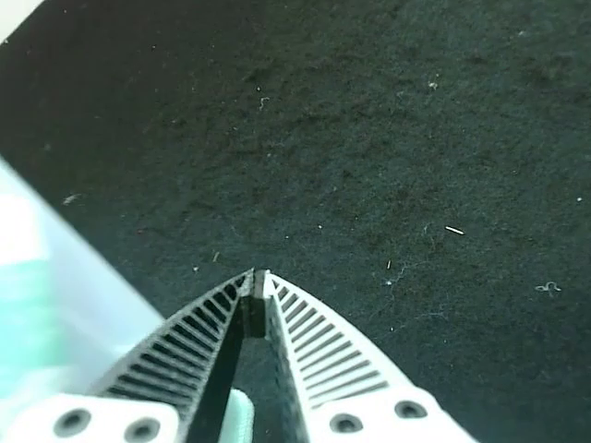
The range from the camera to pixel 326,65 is 27.0 cm.
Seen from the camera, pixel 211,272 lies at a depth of 24.1 cm.
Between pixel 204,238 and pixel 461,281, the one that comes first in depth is pixel 461,281.
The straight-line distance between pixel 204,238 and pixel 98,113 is 16.3 cm.
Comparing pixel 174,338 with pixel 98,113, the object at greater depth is pixel 98,113.
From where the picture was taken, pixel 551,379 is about 16.9 cm away.
